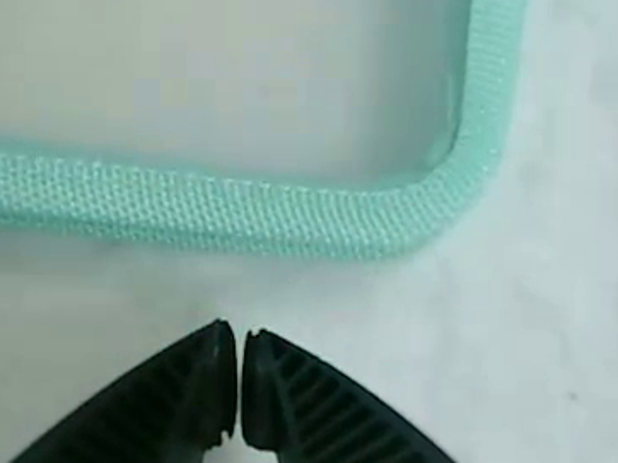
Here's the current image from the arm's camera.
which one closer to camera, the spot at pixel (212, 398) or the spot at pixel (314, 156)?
the spot at pixel (212, 398)
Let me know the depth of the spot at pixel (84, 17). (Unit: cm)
16.4 centimeters
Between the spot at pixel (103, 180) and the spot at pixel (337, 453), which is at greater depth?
the spot at pixel (103, 180)
